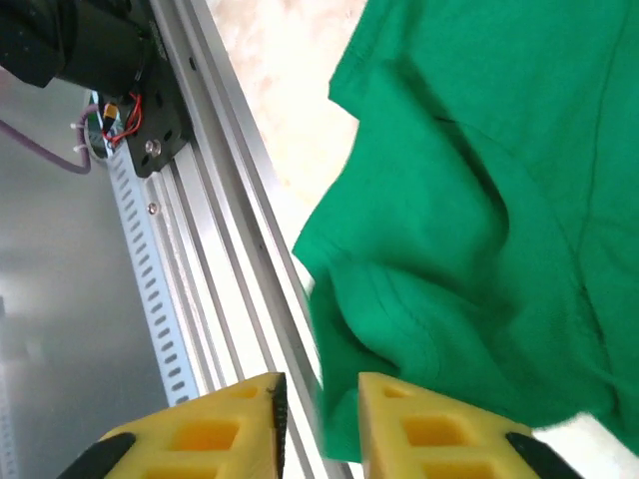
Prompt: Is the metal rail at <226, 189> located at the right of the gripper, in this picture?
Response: nope

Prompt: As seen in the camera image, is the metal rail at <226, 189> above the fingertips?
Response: yep

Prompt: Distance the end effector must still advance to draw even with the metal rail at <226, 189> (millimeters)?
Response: 197

